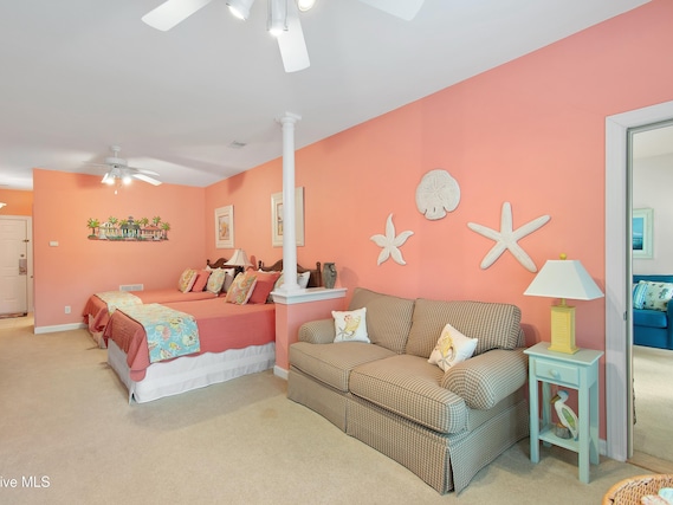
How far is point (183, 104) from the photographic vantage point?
312cm

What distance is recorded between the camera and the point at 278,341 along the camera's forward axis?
3.56m

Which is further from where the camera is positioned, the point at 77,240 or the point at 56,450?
the point at 77,240

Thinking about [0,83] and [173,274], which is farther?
[173,274]

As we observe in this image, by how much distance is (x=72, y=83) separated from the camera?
2.66m

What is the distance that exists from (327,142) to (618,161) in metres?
2.74

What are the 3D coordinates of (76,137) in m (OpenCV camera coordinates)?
(-2.98, -1.31, 3.88)

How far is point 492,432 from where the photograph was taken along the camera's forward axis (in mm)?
2158

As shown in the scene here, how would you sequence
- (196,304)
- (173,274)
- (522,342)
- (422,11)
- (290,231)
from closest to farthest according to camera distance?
(422,11)
(522,342)
(290,231)
(196,304)
(173,274)

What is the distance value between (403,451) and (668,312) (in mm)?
1911

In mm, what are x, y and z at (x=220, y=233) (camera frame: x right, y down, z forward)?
(-2155, -350, 6405)

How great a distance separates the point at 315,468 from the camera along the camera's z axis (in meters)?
2.08

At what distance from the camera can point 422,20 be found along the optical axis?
6.87ft

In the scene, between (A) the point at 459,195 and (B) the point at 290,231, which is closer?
(A) the point at 459,195

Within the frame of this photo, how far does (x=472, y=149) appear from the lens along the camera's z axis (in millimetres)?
2849

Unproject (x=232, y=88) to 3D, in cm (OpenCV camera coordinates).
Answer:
(-86, -135, 284)

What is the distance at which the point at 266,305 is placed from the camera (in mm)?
4056

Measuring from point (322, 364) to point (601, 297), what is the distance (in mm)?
1845

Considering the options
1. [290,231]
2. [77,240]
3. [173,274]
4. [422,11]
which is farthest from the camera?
[173,274]

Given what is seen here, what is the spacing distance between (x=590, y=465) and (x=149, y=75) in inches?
155

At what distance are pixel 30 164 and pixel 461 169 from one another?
19.5 feet

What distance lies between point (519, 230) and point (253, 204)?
3928 mm

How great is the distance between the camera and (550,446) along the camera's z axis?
2.36 metres
